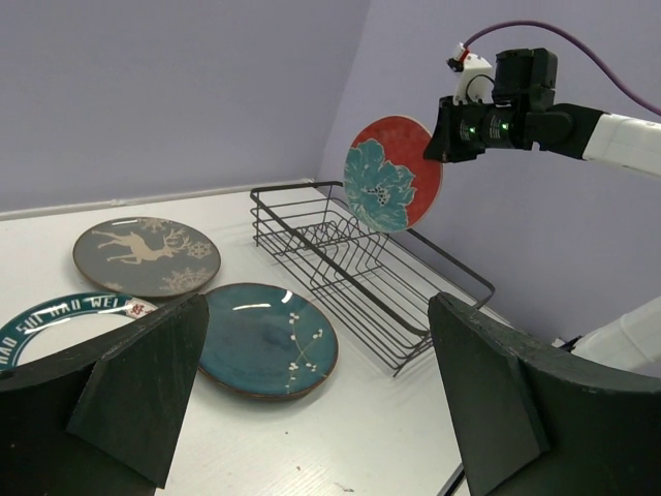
(1) distance from the teal-blue plate at (262, 339) to the point at (138, 259)? A rough figure will do.
Solution: Just about 242 millimeters.
(2) Which has the lower depth value, the point at (127, 199) or the point at (138, 259)?
Solution: The nearer one is the point at (138, 259).
(3) Tell which is farther away: the teal-blue plate at (262, 339) or the point at (264, 280).
Solution: Farther: the point at (264, 280)
(4) Looking at this photo, what's the depth of the point at (324, 162)? A rough figure will do.
Solution: Approximately 1148 millimeters.
